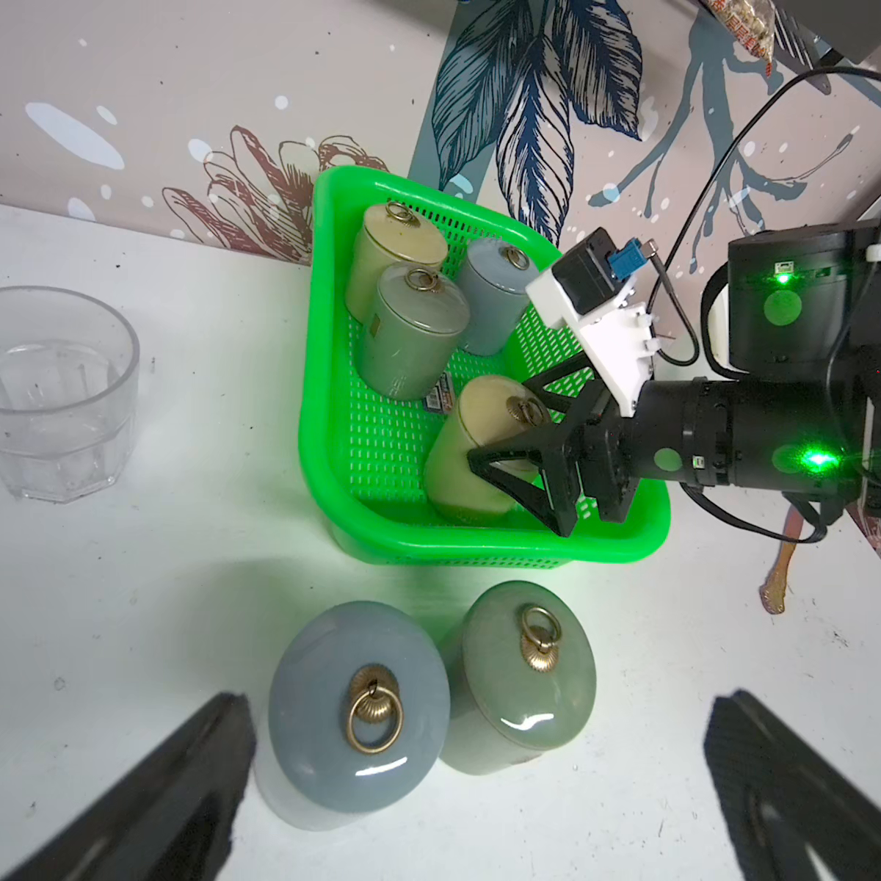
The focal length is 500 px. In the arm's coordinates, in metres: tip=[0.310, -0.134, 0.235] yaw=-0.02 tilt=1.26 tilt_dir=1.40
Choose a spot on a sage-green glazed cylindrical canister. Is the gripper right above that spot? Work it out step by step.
Sage-green glazed cylindrical canister: at (518, 655)
Spot straight below the gripper: (297, 848)
Gap right in the picture ≈ 0.078 m
Gap up in the picture ≈ 0.067 m
Picture right, in the arm's axes = (cos(yaw), sin(yaw)) = (cos(-0.02), sin(-0.02)) = (1.000, -0.020)
Picture up, in the arm's axes = (-sin(yaw), cos(yaw)) = (0.020, 1.000)
Move = gap right × picture right + gap up × picture up = 0.078 × (1.000, -0.020) + 0.067 × (0.020, 1.000) = (0.079, 0.065) m
New position = tip + move = (0.310, -0.134) + (0.079, 0.065) = (0.389, -0.069) m
Distance to move = √(0.079² + 0.065²) = 0.102 m
Lined up (within 0.02 m)? 0.102 ≥ 0.02, so no
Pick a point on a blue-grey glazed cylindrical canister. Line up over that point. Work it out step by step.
Blue-grey glazed cylindrical canister: at (352, 732)
Spot straight below the gripper: (297, 848)
Gap right in the picture ≈ 0.000 m
Gap up in the picture ≈ 0.026 m
Picture right, in the arm's axes = (cos(yaw), sin(yaw)) = (cos(-0.02), sin(-0.02)) = (1.000, -0.020)
Picture up, in the arm's axes = (-sin(yaw), cos(yaw)) = (0.020, 1.000)
Move = gap right × picture right + gap up × picture up = 0.000 × (1.000, -0.020) + 0.026 × (0.020, 1.000) = (0.001, 0.026) m
New position = tip + move = (0.310, -0.134) + (0.001, 0.026) = (0.311, -0.108) m
Distance to move = √(0.001² + 0.026²) = 0.026 m
Lined up already (within 0.02 m)? 0.026 ≥ 0.02, so no
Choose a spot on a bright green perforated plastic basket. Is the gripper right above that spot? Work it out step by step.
Bright green perforated plastic basket: at (367, 435)
Spot straight below the gripper: (297, 848)
Gap right in the picture ≈ -0.007 m, after correcting for the viewing angle (in raw pixels, the point is right of the landing spot)
Gap up in the picture ≈ 0.250 m
Picture right, in the arm's axes = (cos(yaw), sin(yaw)) = (cos(-0.02), sin(-0.02)) = (1.000, -0.020)
Picture up, in the arm's axes = (-sin(yaw), cos(yaw)) = (0.020, 1.000)
Move = gap right × picture right + gap up × picture up = -0.007 × (1.000, -0.020) + 0.250 × (0.020, 1.000) = (-0.002, 0.250) m
New position = tip + move = (0.310, -0.134) + (-0.002, 0.250) = (0.308, 0.116) m
Distance to move = √((-0.002)² + 0.250²) = 0.250 m
Lined up (within 0.02 m)? 0.250 ≥ 0.02, so no
